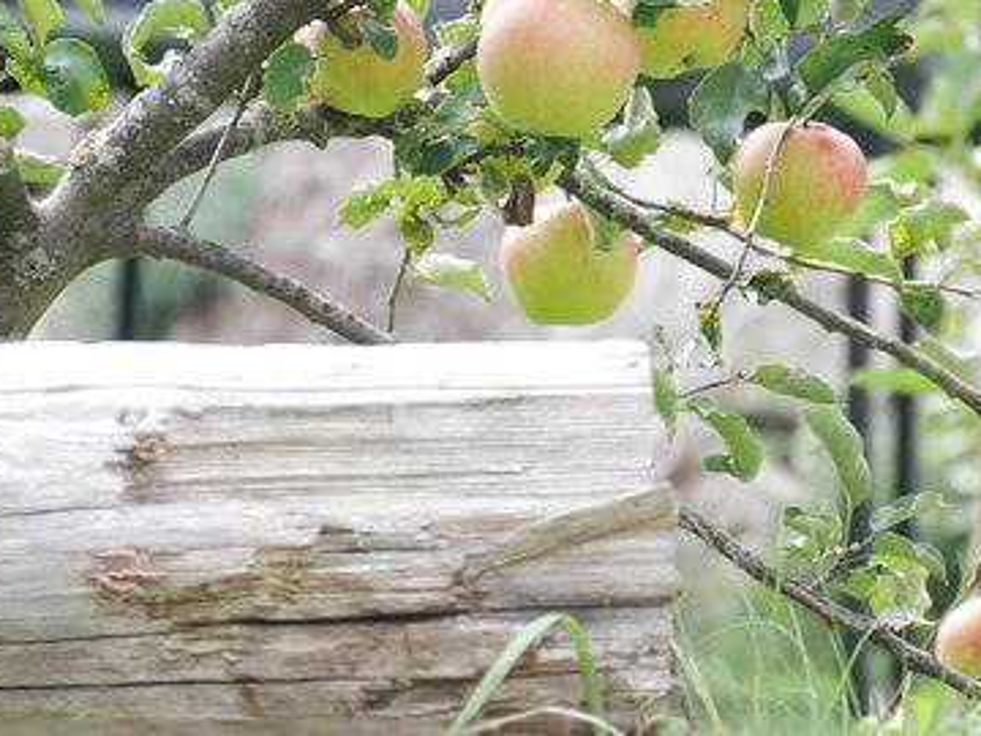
Estimate how far the tree branch at <859, 336> lies from the apple at <557, 64> in the physical scene. Report lengths in feet.
Around 1.1 ft.

What depth does the camera see the tree branch at <859, 336> at? Report lengths in feet.
Around 6.1 ft.

